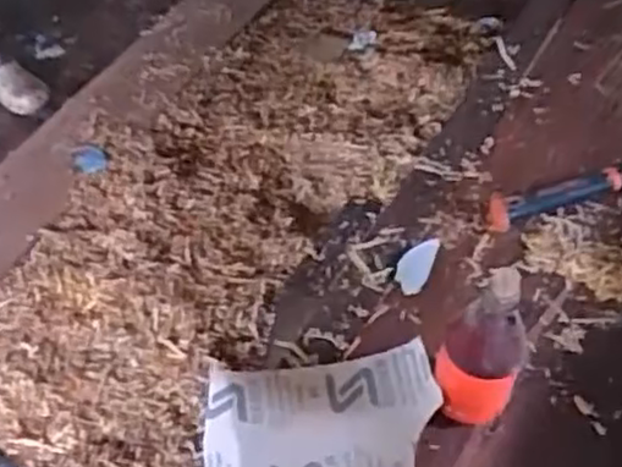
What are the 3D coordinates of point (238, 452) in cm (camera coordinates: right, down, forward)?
(-6.3, 19.3, 71.2)

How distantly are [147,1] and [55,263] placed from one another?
0.971 m

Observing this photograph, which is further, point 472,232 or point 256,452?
point 472,232

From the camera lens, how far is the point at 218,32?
7.381 ft

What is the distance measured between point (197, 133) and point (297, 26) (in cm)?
47.2

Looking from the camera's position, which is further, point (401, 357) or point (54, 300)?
point (54, 300)

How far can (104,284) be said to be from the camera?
171.1cm

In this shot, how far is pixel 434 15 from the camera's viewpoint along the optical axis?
7.063 feet

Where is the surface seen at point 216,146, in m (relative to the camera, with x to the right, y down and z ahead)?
(-0.226, -0.210, 1.969)

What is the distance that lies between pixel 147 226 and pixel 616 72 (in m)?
1.076

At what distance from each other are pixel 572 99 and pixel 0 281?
122.2cm

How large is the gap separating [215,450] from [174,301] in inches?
38.25

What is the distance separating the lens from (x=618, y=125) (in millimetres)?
992

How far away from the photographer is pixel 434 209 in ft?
2.988

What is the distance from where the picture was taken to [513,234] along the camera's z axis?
0.878m

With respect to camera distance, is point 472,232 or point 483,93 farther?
point 483,93

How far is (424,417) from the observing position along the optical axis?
0.716 m

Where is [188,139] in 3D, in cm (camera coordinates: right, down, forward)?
(-29.5, -22.5, 197.5)

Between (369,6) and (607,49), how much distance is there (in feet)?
4.400

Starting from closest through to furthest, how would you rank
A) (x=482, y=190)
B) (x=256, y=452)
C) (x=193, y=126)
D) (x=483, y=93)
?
1. (x=256, y=452)
2. (x=482, y=190)
3. (x=483, y=93)
4. (x=193, y=126)

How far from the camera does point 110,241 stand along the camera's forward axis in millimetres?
1767

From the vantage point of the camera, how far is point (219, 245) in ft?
5.722

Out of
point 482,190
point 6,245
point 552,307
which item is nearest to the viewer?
point 552,307
